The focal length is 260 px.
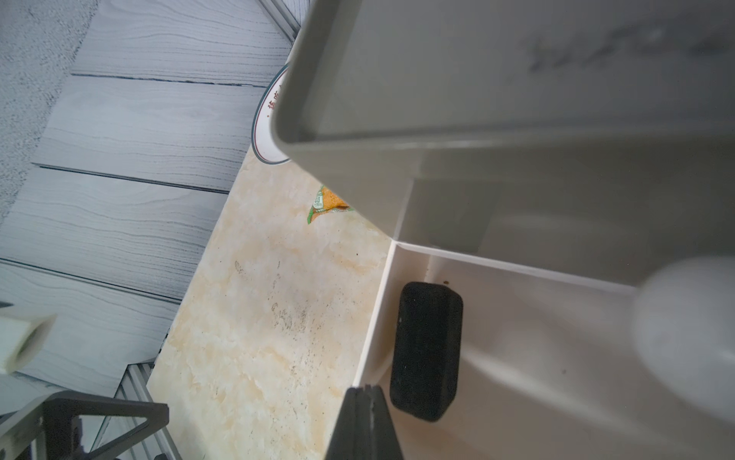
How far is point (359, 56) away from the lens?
6.6cm

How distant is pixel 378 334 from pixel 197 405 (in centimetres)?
41.7

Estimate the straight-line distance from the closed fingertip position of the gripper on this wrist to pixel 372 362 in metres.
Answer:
0.034

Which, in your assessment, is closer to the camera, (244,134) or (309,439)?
(309,439)

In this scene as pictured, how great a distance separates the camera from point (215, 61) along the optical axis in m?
0.470

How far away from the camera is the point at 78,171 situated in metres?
0.395

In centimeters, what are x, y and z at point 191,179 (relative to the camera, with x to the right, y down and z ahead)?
(-33.1, -11.8, 49.5)

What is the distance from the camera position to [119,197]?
434 millimetres

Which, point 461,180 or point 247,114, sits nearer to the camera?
point 461,180

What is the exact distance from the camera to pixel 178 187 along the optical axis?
0.485 metres

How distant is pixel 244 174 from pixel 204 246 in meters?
0.175

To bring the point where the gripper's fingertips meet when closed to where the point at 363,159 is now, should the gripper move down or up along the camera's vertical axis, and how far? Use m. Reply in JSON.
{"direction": "up", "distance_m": 0.069}

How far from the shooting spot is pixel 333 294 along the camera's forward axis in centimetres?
31.4

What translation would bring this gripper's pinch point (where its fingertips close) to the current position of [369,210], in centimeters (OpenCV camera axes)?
(0.2, -6.2, -0.7)

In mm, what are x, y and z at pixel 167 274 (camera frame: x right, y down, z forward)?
(-388, 54, 508)

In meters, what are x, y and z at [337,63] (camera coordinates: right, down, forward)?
(-0.007, -0.045, 0.069)

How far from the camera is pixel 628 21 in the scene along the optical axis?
0.132 ft

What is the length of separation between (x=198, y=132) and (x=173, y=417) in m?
0.464

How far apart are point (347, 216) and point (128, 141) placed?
40.0 centimetres

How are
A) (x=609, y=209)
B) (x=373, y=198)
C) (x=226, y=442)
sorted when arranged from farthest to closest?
(x=226, y=442)
(x=373, y=198)
(x=609, y=209)

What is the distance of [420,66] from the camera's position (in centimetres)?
5.7

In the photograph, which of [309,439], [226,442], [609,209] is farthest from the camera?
[226,442]

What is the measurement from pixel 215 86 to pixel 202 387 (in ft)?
1.604

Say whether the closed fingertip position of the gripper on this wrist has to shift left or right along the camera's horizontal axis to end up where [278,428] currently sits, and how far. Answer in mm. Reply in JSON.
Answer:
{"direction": "left", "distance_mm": 103}

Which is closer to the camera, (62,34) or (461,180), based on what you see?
(461,180)

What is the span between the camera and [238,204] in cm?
47.0

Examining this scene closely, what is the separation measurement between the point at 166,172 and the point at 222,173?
91 millimetres
